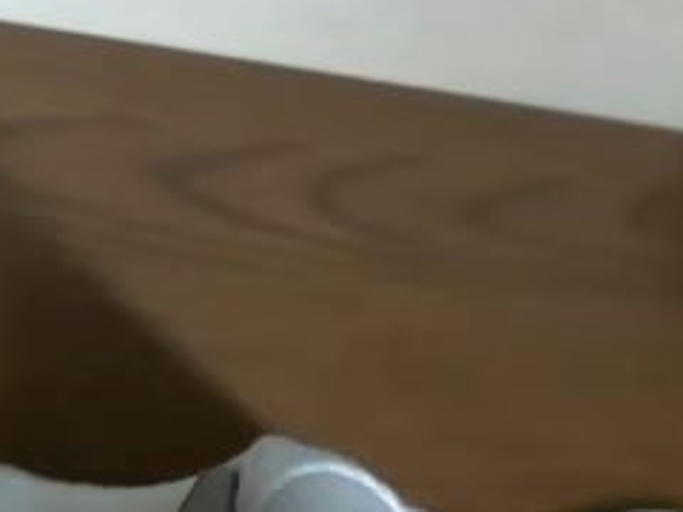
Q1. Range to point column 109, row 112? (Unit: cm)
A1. 53 centimeters

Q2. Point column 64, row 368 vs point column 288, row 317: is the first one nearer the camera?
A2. Yep

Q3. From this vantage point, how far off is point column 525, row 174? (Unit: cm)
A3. 64 centimeters

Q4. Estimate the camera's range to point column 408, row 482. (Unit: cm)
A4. 48 centimeters

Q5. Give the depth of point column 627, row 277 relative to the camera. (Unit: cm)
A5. 62 centimeters

